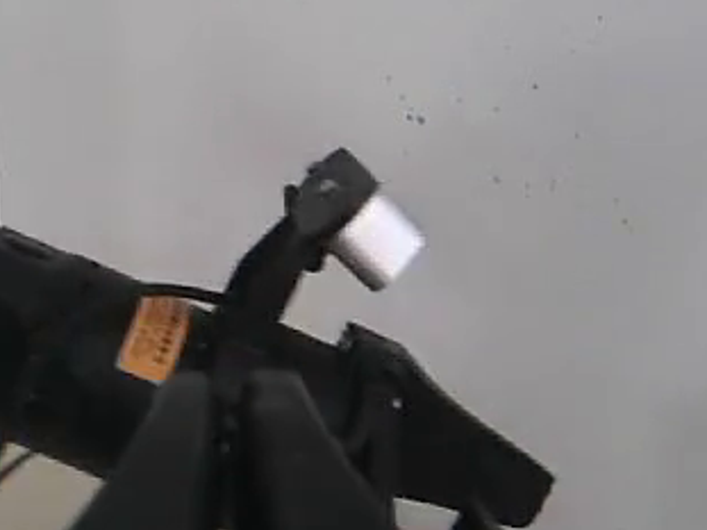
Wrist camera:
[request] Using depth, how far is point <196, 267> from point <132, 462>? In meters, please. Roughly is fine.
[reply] about 0.92 m
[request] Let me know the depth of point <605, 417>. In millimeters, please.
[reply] about 788 mm
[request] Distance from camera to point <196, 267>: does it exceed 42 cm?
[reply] yes
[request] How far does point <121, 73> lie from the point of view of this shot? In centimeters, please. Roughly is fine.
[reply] about 101 cm
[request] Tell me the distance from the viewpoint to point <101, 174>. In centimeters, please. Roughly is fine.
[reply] about 106 cm
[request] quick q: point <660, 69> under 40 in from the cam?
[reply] yes
